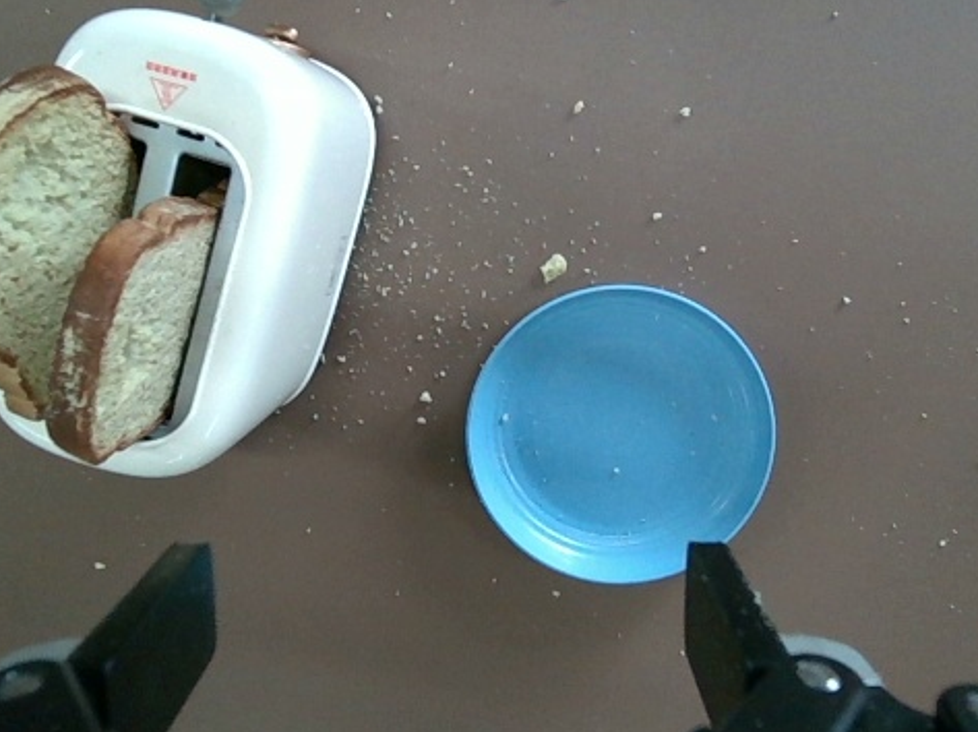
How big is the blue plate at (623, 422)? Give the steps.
Actual size ≈ 19.5 cm
Edges: (468, 434), (774, 434)
Size in the image = 774 - 468 = 306 px
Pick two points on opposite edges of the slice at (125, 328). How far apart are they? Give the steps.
Actual size ≈ 10.9 cm
Edges: (93, 464), (157, 200)
Size in the image = √((157 - 93)² + (464 - 200)²) = 272 px
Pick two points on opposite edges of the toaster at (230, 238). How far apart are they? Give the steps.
Actual size ≈ 20.5 cm
Edges: (207, 17), (251, 428)
Size in the image = √((251 - 207)² + (428 - 17)²) = 413 px
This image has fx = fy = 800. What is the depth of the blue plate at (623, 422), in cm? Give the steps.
Depth = focal length × actual size / size in the image = 800 × 19.5 / 306 = 51.0 cm
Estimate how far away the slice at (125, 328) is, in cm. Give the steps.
Depth = focal length × actual size / size in the image = 800 × 10.9 / 272 = 32.1 cm
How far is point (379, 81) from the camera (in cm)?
51.6
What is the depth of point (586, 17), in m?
0.508
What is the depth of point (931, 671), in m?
0.543
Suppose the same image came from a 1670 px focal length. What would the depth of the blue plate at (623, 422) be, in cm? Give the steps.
Depth = focal length × actual size / size in the image = 1670 × 19.5 / 306 = 106.4 cm
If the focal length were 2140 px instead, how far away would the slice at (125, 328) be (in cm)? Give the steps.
Depth = focal length × actual size / size in the image = 2140 × 10.9 / 272 = 85.8 cm
